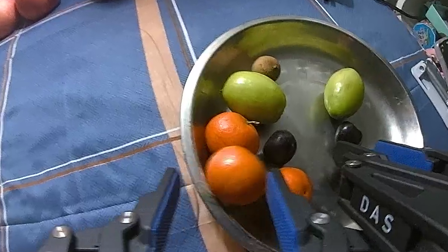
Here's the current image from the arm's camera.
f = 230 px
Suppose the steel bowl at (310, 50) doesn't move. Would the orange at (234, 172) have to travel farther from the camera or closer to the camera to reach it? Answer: farther
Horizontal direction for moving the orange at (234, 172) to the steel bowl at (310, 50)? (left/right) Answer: right
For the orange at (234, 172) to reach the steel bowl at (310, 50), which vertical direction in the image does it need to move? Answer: up
